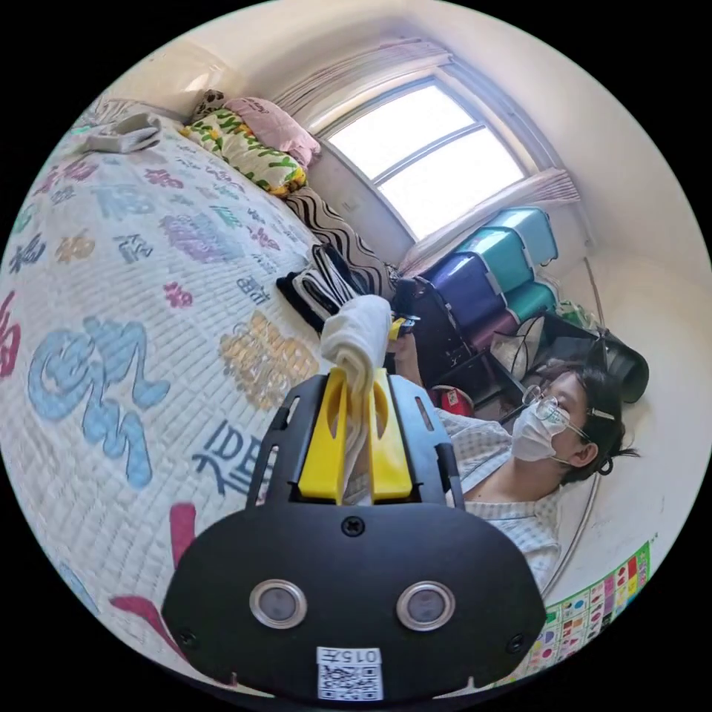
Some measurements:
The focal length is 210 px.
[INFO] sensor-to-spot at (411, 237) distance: 1.57 metres
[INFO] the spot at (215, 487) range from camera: 0.15 metres
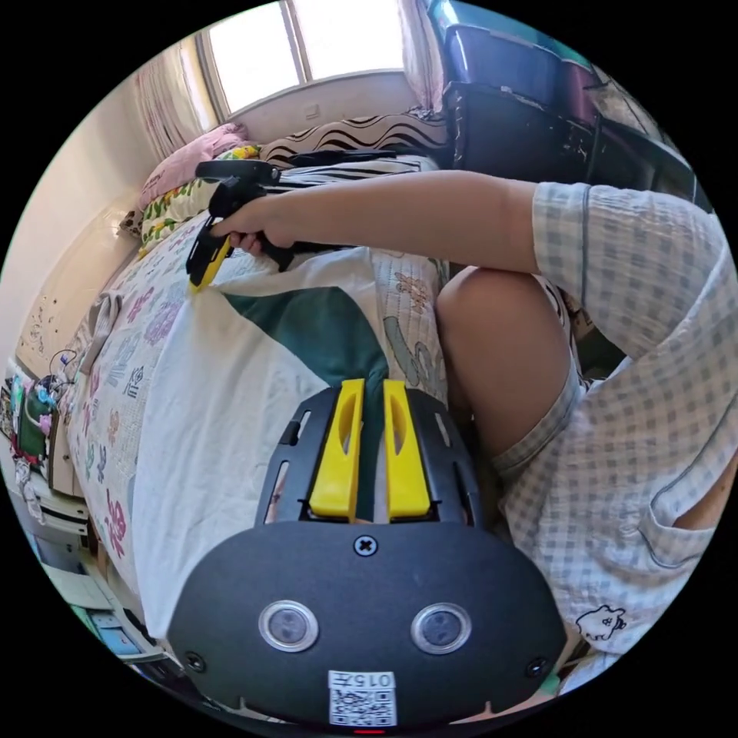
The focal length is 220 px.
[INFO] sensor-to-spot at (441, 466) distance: 0.07 metres
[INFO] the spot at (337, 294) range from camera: 0.23 metres
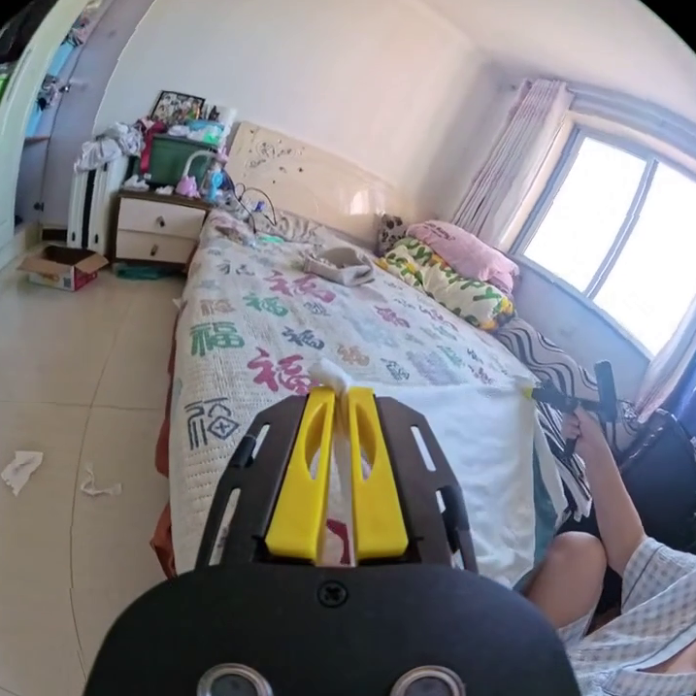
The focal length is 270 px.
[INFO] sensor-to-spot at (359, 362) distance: 0.58 metres
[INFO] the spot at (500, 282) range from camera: 1.74 metres
